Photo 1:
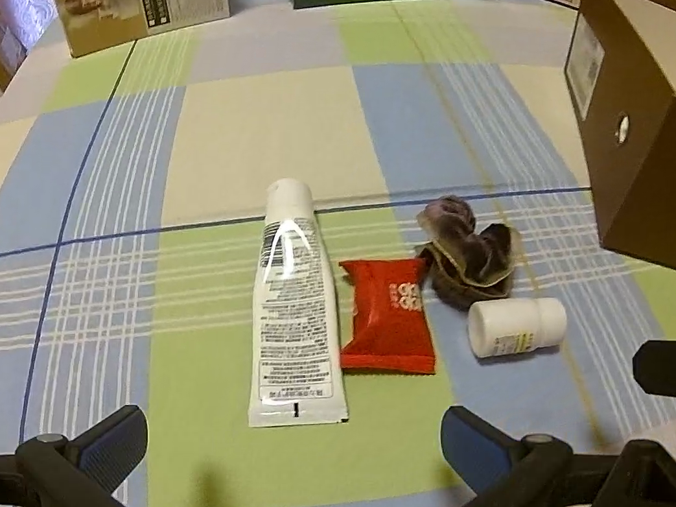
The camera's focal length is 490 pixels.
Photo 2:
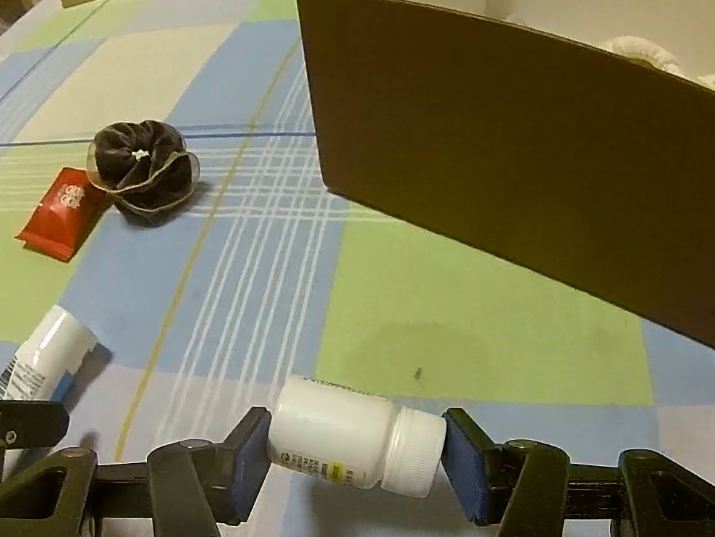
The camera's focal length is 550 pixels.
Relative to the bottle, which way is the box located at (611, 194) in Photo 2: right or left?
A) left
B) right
B) right
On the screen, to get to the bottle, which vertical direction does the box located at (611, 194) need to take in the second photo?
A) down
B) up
A) down
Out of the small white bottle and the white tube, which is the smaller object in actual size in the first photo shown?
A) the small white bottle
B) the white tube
A) the small white bottle
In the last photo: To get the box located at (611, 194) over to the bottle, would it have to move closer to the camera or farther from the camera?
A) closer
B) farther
A) closer
